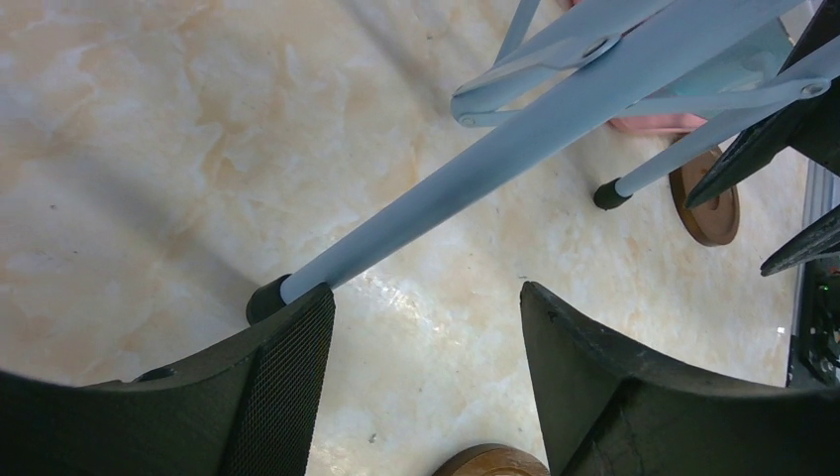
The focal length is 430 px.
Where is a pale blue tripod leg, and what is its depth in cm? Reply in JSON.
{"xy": [657, 54], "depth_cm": 9.5}
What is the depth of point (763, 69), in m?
0.28
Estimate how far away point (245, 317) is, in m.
0.18
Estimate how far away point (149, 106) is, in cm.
17.2
